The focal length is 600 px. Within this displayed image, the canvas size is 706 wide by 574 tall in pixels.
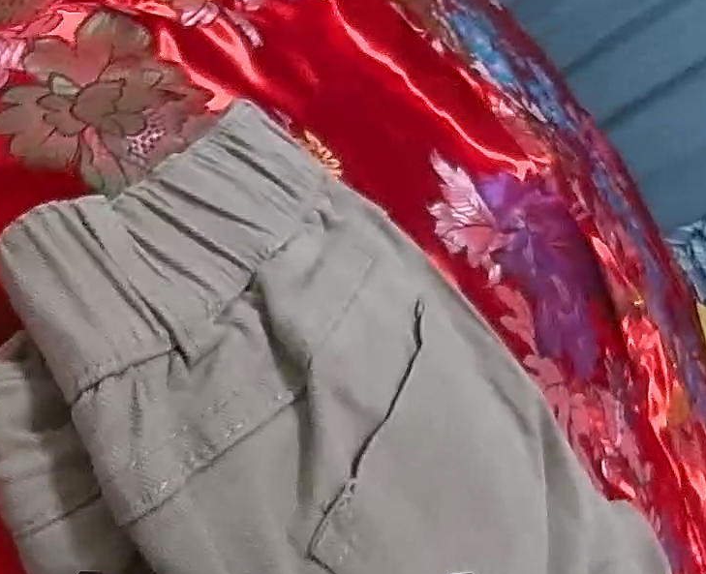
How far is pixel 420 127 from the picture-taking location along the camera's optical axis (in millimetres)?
402

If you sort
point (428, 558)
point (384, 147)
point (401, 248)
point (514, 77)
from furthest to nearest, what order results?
point (514, 77), point (384, 147), point (401, 248), point (428, 558)

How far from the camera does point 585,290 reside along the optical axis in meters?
0.48

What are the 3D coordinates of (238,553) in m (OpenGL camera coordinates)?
(-0.025, -0.059, -0.123)

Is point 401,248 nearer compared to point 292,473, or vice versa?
point 292,473

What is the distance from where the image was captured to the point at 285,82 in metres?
0.31

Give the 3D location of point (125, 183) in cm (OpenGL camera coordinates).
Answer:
(-7.6, 3.8, -19.5)

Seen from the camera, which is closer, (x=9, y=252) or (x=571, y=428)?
(x=9, y=252)

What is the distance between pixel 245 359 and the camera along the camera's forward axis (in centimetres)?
15.5

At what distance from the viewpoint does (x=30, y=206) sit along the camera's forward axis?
162 millimetres

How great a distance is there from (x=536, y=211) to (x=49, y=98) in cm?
37.2

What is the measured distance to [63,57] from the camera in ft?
0.68

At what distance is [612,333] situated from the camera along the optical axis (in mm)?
505

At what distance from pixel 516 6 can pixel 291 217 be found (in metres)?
2.41

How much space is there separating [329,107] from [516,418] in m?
0.20

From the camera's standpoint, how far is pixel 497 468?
0.21 meters

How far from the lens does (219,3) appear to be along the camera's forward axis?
31.7 cm

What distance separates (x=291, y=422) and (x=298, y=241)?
6.6 cm

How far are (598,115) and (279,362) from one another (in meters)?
2.52

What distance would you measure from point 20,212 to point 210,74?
137 mm

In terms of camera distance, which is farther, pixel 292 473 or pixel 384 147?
pixel 384 147

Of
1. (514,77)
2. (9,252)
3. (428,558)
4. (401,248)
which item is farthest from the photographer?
(514,77)

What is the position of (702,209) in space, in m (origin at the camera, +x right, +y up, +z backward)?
(1.443, 0.398, -2.180)
